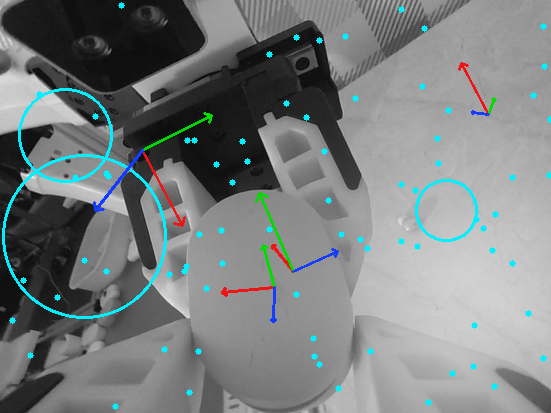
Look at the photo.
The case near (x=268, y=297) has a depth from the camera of 8.3 cm.
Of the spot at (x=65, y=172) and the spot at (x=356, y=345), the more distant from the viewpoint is the spot at (x=65, y=172).
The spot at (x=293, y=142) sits 11.7 cm from the camera.
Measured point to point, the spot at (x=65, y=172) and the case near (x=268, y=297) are 38.0 cm apart.
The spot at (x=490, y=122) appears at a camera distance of 40.3 cm.
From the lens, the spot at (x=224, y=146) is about 14.7 cm away.
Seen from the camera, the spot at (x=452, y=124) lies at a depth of 43.5 cm.
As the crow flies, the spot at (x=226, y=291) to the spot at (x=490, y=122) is 43.8 cm.
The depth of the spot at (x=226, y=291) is 8.5 cm.
